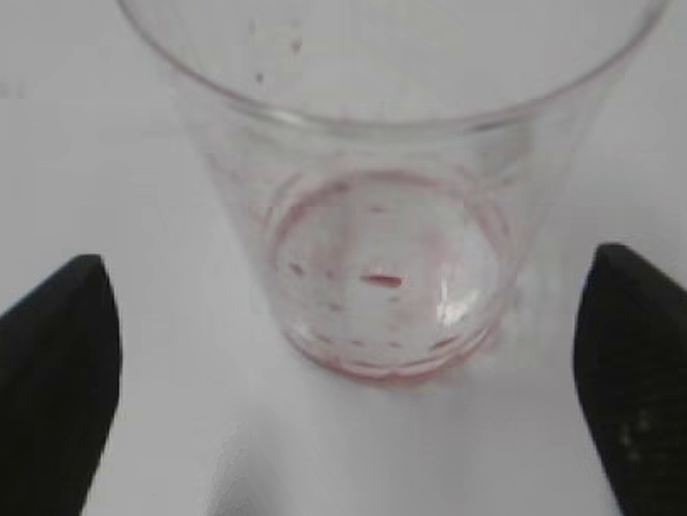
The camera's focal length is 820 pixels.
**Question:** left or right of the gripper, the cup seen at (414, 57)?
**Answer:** Right.

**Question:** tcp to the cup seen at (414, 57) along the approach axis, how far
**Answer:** 10.0 cm.

